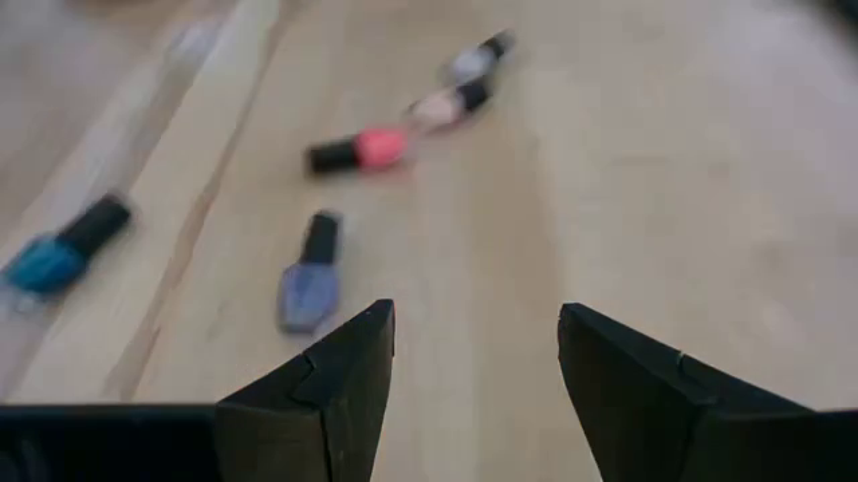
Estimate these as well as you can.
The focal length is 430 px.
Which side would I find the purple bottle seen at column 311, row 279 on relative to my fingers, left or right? Left
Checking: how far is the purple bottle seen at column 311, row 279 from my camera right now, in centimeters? 19.4 centimeters
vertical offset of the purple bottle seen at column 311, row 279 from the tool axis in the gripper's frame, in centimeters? Down by 2.7 centimeters
